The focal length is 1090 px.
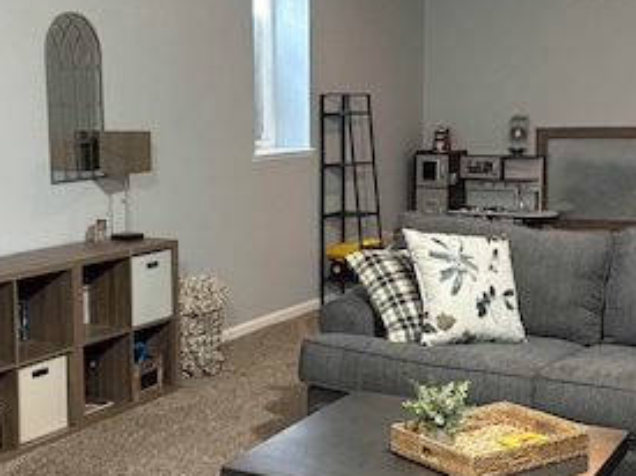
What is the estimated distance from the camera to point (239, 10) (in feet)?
20.6

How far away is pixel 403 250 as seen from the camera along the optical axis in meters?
4.60

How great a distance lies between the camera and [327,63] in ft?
23.8

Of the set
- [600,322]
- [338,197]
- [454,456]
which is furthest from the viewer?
[338,197]

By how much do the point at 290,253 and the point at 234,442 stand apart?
105 inches

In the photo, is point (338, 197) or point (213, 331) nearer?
point (213, 331)

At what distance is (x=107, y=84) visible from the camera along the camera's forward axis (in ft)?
17.2

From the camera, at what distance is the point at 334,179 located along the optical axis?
24.6ft

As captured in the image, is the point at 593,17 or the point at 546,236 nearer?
the point at 546,236

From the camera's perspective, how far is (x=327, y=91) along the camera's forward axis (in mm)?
7258

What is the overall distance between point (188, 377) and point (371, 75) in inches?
129

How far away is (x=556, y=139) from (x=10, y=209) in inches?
194

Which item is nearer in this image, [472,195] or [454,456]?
[454,456]

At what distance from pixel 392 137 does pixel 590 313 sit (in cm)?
412

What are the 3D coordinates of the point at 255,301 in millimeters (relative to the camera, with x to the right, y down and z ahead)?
(-383, 385, 6613)

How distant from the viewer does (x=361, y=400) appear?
360 centimetres

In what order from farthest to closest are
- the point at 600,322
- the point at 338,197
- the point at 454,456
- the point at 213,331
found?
the point at 338,197 → the point at 213,331 → the point at 600,322 → the point at 454,456

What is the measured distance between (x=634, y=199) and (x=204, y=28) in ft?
12.6

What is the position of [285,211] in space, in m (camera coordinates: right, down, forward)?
(-0.21, -0.17, 6.90)

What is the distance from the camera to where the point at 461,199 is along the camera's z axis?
8.48m

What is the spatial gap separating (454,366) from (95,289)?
5.92 ft

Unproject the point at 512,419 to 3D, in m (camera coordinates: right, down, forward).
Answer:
(0.56, 0.52, 3.20)

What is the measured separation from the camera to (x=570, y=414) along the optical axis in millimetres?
3736
